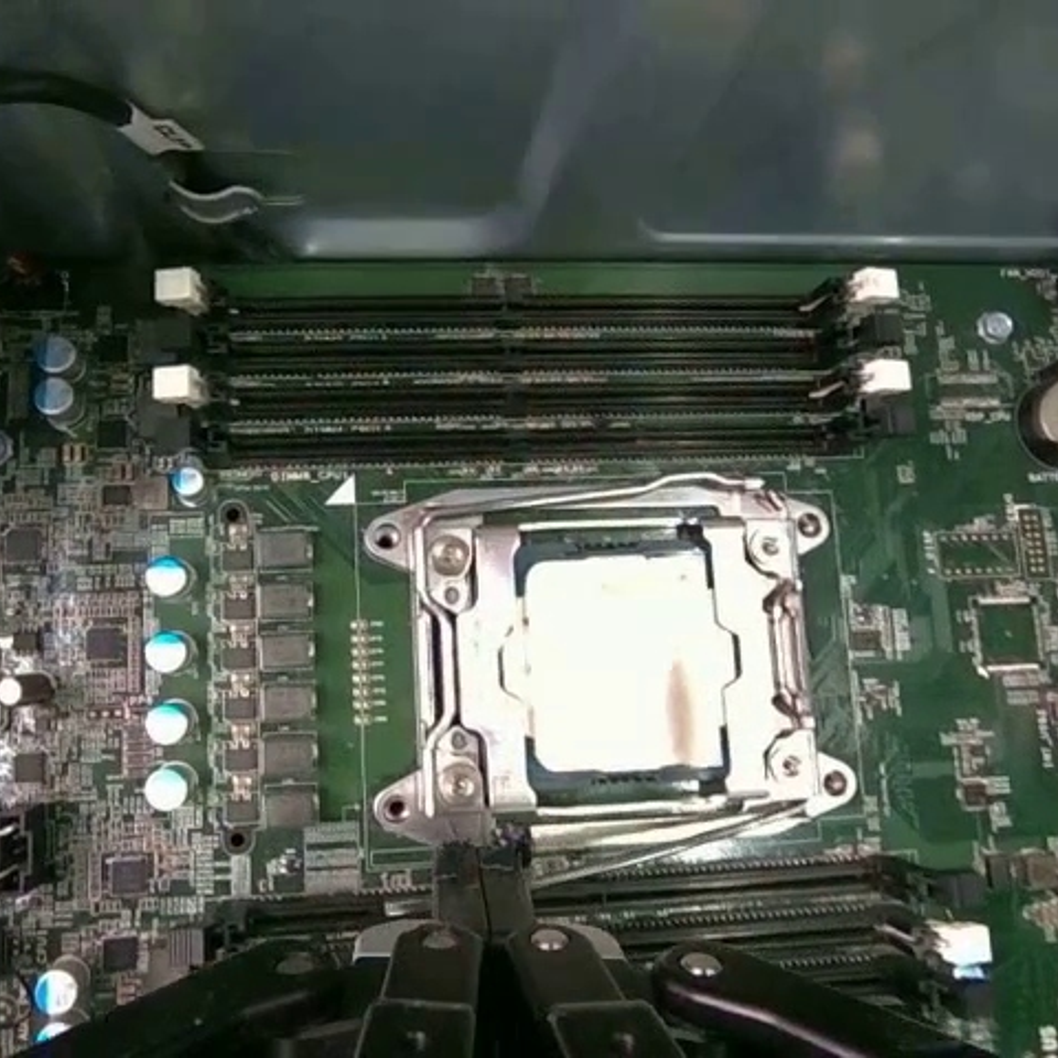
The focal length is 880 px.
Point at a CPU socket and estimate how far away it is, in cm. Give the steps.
Pixel: (613, 644)
Edge pixels: (415, 675), (804, 649)
Span in pixels = sqrt((804 - 415)^2 + (675 - 649)^2) = 390 px
Physical span: about 8.4 cm
Depth = focal length * physical span / span in pixels = 880 * 8.4 / 390 = 19.0 cm
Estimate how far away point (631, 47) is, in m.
0.136
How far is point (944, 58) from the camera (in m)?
0.140
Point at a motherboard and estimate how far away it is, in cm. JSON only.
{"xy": [706, 574], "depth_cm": 18.7}
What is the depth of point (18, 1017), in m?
0.169
